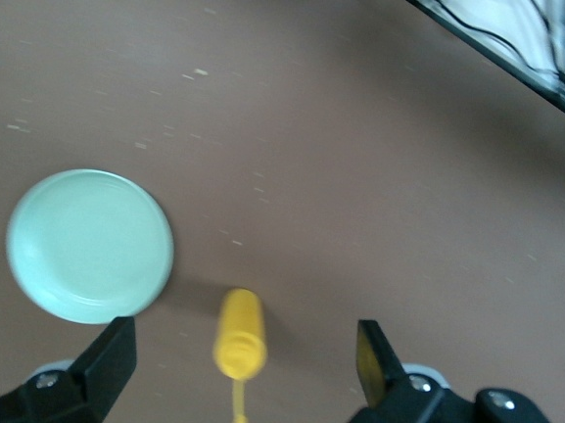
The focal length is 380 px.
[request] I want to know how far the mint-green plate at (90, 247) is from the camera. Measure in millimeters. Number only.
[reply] 495
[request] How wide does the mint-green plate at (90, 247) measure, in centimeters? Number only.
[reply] 20.4
